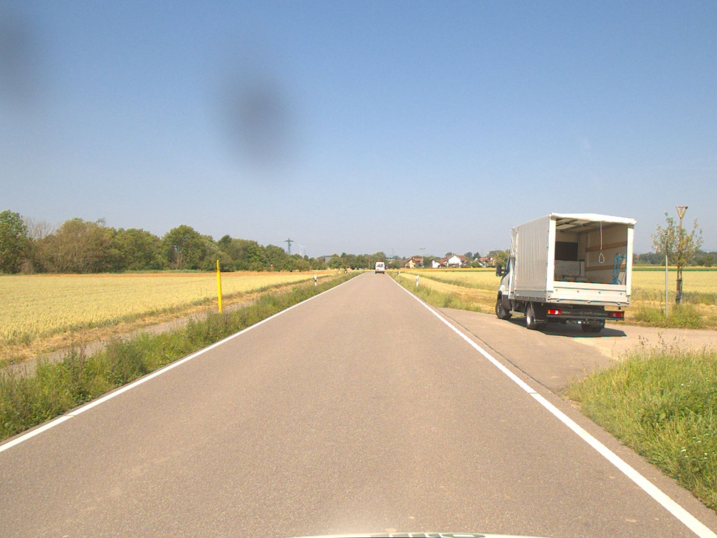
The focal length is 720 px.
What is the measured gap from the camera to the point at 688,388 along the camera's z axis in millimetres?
7145

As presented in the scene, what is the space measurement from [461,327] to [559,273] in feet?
13.4

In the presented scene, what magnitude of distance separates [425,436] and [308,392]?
2.63 meters

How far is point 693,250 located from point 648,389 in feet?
78.8

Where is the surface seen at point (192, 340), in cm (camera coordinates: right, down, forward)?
(-341, 140, 1504)

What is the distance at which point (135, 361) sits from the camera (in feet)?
36.7

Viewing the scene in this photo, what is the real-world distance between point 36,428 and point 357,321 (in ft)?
42.0

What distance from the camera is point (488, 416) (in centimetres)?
743

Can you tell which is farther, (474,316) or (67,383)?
(474,316)

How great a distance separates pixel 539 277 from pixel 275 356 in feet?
27.6

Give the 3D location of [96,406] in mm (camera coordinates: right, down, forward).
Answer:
(-3082, 1544, 8676)

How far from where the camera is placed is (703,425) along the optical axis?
225 inches

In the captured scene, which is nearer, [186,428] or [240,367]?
[186,428]

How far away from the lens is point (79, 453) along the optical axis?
20.8 feet

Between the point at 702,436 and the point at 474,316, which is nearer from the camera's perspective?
the point at 702,436

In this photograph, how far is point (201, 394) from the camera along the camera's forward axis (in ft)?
30.0

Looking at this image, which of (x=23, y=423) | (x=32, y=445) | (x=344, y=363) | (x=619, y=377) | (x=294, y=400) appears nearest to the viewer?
(x=32, y=445)

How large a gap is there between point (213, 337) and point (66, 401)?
767 cm

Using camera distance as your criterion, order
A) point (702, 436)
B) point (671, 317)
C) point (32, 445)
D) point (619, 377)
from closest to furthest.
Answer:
point (702, 436) → point (32, 445) → point (619, 377) → point (671, 317)

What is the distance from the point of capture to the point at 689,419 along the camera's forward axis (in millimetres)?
6084

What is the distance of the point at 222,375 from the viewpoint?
10663 millimetres

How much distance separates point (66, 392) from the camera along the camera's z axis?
892cm

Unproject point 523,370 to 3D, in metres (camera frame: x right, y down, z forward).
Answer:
(2.49, 1.46, 10.85)
